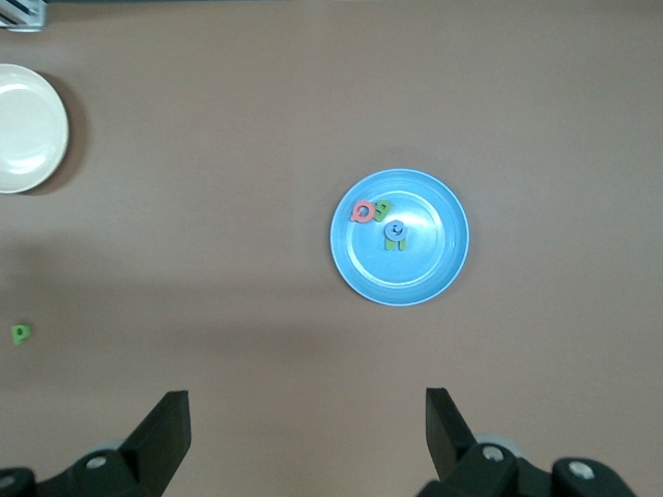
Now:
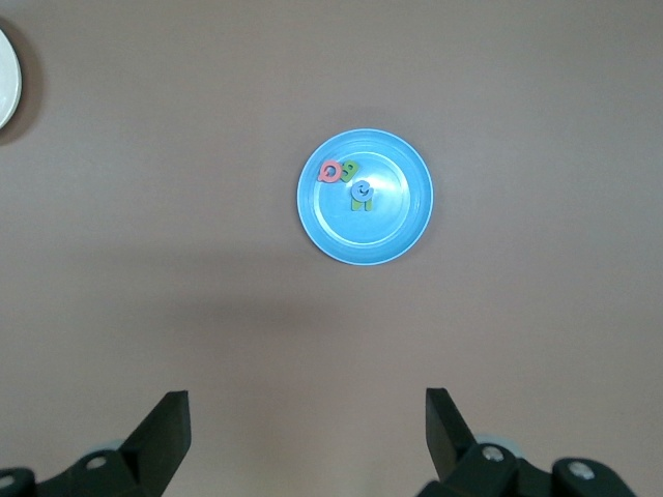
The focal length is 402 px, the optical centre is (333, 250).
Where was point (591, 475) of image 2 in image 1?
on the gripper
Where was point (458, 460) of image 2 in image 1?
on the gripper
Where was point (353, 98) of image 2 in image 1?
[385, 139]
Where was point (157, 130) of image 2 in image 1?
[193, 175]
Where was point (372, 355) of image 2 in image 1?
[409, 399]
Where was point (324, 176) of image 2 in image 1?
[357, 216]
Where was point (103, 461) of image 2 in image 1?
on the gripper
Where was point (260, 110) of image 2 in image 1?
[293, 153]
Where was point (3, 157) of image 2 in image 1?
[48, 204]
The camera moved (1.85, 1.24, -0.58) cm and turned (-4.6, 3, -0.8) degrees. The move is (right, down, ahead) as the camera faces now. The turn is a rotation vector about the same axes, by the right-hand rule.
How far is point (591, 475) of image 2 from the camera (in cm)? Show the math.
Match in image 1: it moves with the camera, so can't triangulate
Depth: about 9.2 cm
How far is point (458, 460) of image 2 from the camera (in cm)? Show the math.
Match in image 1: it moves with the camera, so can't triangulate
Depth: about 11.2 cm
